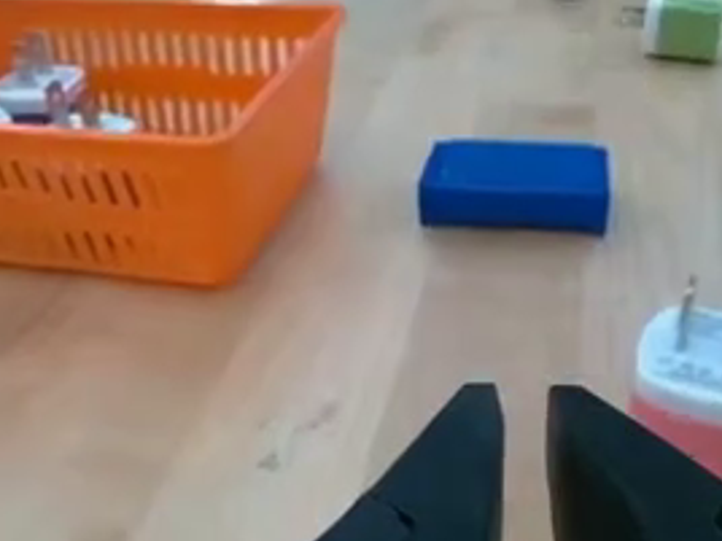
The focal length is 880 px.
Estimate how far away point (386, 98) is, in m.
0.380
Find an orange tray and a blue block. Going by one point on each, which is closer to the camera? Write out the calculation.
Orange tray: pixel (152, 203), depth ≈ 24.3 cm
Blue block: pixel (494, 184), depth ≈ 28.2 cm
Comparison: 24.3 < 28.2
Closer to the camera: orange tray
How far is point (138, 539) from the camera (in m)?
0.189
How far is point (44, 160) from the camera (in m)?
0.240
